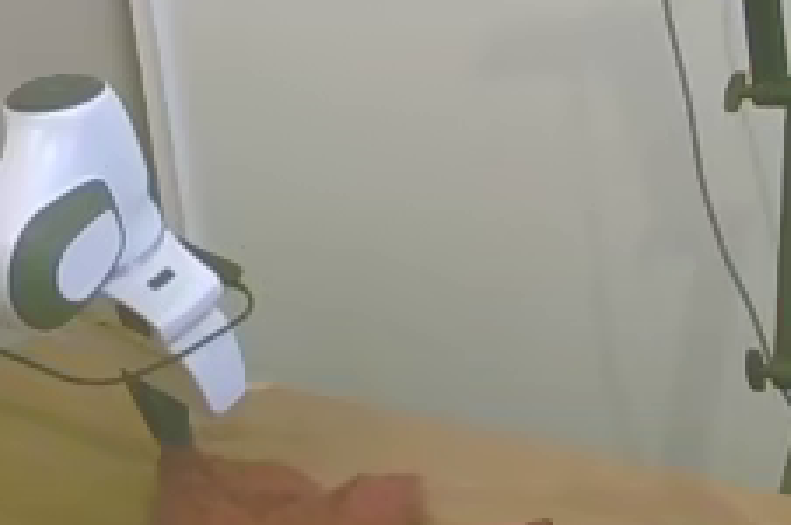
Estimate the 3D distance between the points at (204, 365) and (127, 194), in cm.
13.4
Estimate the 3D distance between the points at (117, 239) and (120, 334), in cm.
14.4
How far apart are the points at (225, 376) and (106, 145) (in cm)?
19.2
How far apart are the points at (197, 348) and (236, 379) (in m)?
0.046
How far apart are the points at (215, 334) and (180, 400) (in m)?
0.131
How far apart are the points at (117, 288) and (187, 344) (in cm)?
6.3
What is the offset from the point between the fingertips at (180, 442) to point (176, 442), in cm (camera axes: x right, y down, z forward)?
-0.2, -0.3, -1.6
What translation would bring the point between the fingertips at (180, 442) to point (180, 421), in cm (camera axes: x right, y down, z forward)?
0.1, -2.1, -2.6
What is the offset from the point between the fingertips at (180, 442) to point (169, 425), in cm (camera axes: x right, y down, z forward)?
-0.7, -2.0, -3.5
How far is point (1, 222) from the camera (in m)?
0.867
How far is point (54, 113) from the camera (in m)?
0.898
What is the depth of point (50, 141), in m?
0.895
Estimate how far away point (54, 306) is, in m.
0.875
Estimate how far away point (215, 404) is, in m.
0.985
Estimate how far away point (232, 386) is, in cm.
99.2
